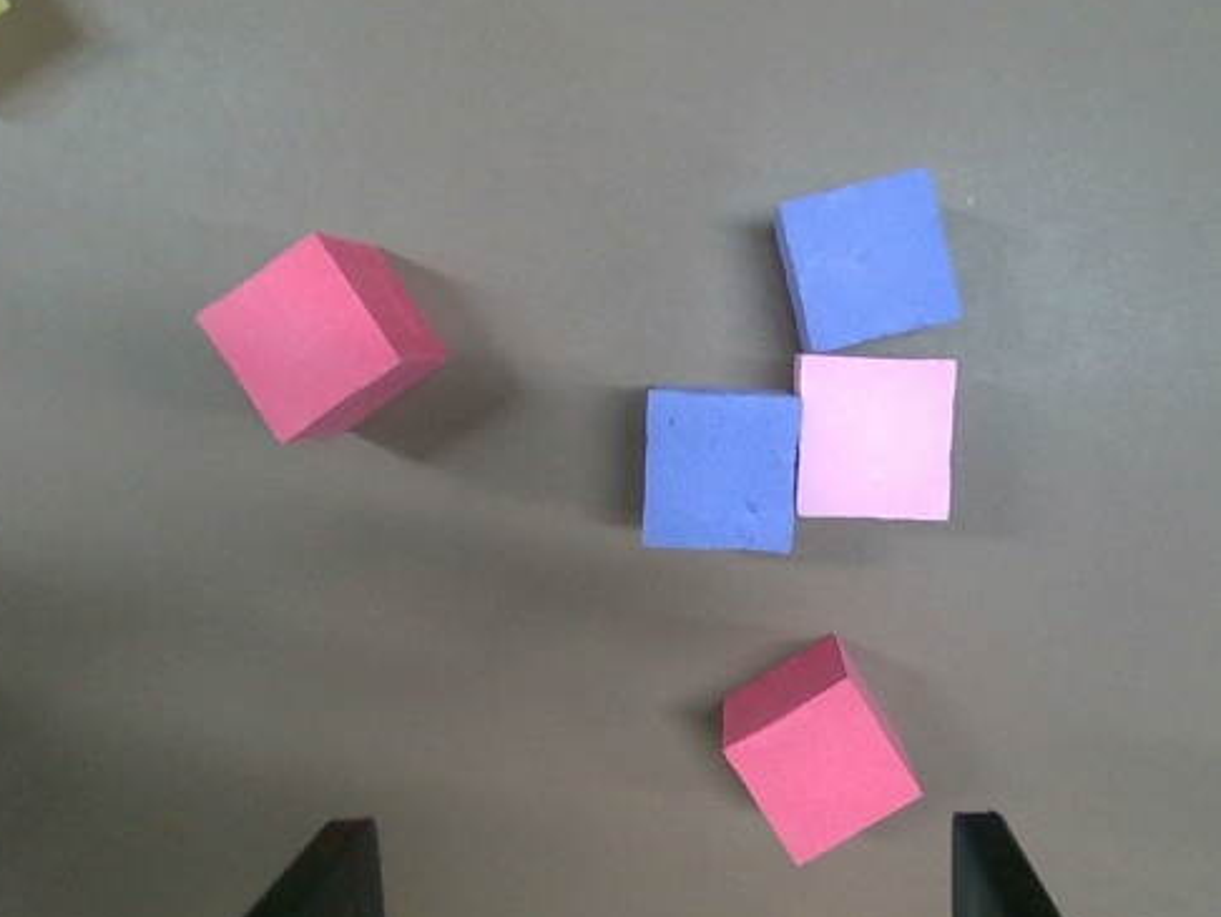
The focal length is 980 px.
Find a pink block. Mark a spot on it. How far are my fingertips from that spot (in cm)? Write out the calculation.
Where the fingertips would meet: pixel (667, 828), depth ≈ 16.4 cm
Pink block: pixel (320, 332), depth ≈ 36.9 cm
Ahead = object depth - fingertip depth = 36.9 - 16.4 = 20.5 cm
Right of the fingertips ≈ -14.6 cm
Down from the fingertips ≈ -11.4 cm
Straight-line distance = sqrt(ahead^2 + right^2 + down^2) = sqrt(20.5^2 + (-14.6)^2 + (-11.4)^2) = 27.6 cm
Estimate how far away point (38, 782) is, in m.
0.461
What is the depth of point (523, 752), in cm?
45.3
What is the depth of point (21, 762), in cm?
46.0
